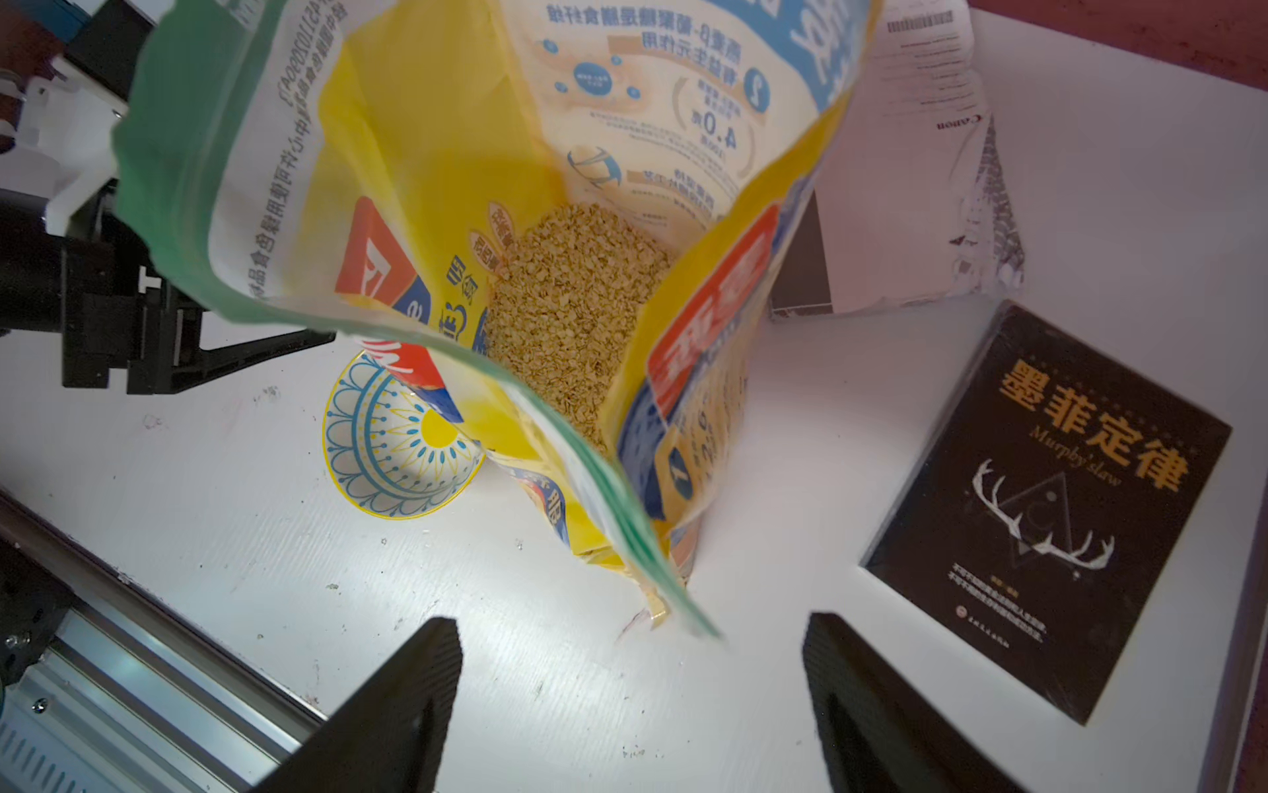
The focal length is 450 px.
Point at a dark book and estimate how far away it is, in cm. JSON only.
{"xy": [1045, 505], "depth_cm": 29.5}
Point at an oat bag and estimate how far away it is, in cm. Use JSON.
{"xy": [345, 144], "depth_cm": 13.9}
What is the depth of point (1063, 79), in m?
0.36
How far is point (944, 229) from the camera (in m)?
0.33
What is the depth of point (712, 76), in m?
0.15
